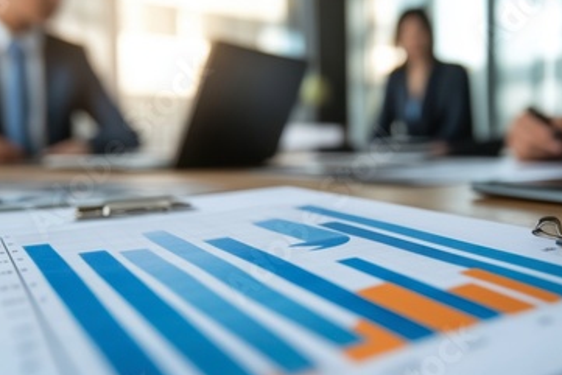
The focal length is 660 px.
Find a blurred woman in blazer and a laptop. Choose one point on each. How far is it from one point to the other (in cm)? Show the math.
Blurred woman in blazer: at (425, 92), depth ≈ 249.0 cm
Laptop: at (223, 115), depth ≈ 100.8 cm
Difference in the image plane ≈ 54.9 cm
Depth difference = 249.0 - 100.8 = 148.2 cm
Distance = √(difference in the image plane² + depth difference²) = √(54.9² + 148.2²) = 158.0 cm
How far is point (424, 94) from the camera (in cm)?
249.2
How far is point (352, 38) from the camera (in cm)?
353.8
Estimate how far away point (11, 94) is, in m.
1.688
